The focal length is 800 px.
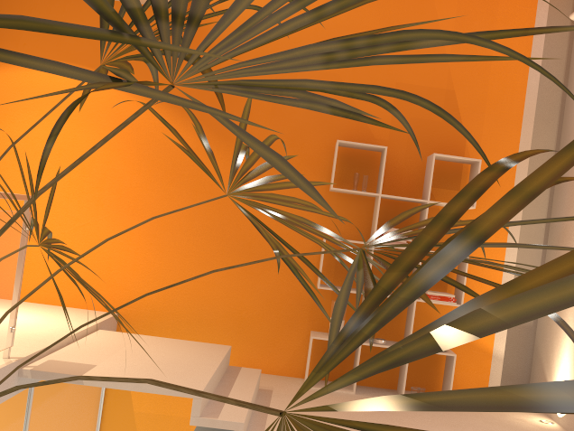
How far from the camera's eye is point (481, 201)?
677 centimetres

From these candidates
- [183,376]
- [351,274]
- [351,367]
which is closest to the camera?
[351,274]

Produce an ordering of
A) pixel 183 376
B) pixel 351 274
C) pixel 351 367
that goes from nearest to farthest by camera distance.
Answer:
pixel 351 274 < pixel 183 376 < pixel 351 367

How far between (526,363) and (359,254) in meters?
6.01

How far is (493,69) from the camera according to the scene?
22.2 ft

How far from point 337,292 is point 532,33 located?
127cm

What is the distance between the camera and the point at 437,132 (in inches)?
267

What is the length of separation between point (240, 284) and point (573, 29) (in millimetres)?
5805

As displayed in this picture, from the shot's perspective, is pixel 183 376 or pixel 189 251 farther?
pixel 189 251

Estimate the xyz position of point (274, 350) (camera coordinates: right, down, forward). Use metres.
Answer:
(-0.10, 1.14, 6.79)

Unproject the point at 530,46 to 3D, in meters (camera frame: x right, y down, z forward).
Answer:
(2.10, -1.46, 6.77)

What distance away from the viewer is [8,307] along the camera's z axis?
4.34 meters

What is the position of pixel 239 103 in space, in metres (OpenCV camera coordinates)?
(-0.40, -0.95, 6.83)

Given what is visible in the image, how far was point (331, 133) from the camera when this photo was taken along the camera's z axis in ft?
22.3

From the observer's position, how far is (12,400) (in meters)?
4.62

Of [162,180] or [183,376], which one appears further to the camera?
[162,180]

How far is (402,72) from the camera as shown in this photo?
6.80m

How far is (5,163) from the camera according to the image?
6.87 metres

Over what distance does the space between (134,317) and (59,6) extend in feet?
8.79

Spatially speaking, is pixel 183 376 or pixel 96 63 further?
pixel 96 63

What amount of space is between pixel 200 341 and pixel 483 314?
6.27 meters

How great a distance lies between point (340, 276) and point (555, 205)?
2026 mm

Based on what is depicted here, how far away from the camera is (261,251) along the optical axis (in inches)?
268
